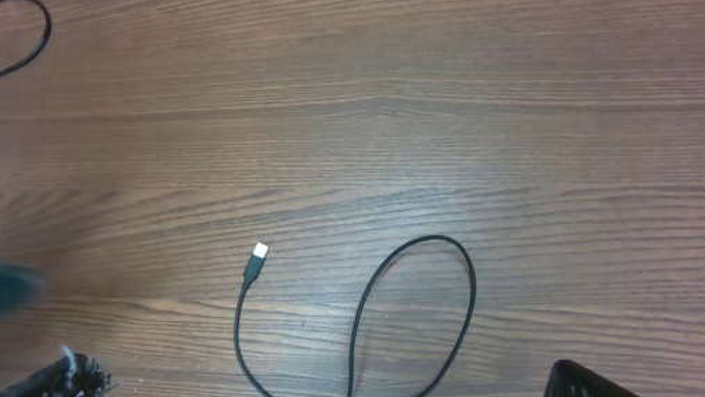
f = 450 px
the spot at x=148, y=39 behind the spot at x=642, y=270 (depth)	8.9 cm
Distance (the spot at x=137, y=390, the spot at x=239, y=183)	24.3 cm
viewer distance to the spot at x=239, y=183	48.6 cm
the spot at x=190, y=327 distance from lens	45.7 cm
